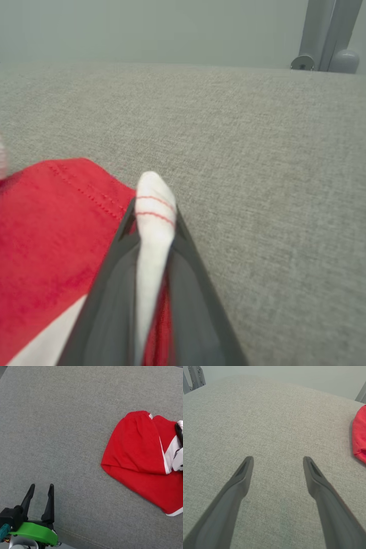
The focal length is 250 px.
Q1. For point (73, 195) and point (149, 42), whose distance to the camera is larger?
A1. point (149, 42)

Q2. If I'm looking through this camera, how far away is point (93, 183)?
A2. 4.7 in

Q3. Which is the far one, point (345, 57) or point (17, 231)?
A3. point (345, 57)

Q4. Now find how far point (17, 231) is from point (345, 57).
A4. 19.4 in

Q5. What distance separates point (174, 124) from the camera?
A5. 6.0 in

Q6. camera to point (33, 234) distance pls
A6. 3.8 in

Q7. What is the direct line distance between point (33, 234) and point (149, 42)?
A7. 19.8 in

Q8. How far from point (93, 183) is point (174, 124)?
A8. 2.5 in

